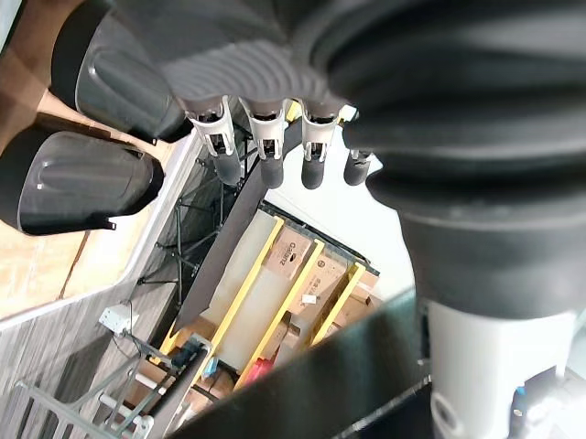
1. Of the point at [165, 35] and the point at [211, 113], which one is farther from the camera?
the point at [211, 113]
2. From where this photo was taken, how far away is the point at [414, 355]?
approx. 0.11 meters
3. What depth does the camera see the point at [445, 390] at?
approx. 0.07 meters
4. What's the distance from my viewpoint to the point at [163, 26]?
approx. 0.06 meters
5. depth from camera for the point at [201, 26]
approx. 0.06 meters
